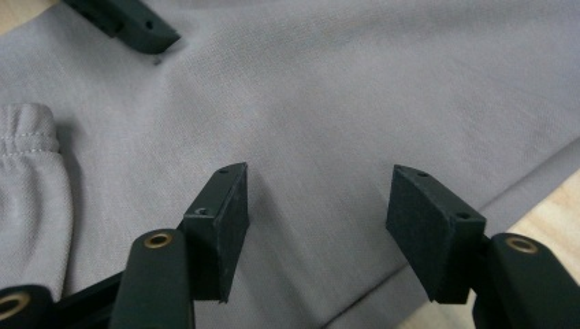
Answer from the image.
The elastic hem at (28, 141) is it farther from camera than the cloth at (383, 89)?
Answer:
no
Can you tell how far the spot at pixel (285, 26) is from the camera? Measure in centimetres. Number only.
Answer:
13.8
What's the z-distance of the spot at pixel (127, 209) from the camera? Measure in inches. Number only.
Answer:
3.8
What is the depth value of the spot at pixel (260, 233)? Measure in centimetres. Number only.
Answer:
9.3
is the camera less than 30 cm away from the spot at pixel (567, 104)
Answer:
yes
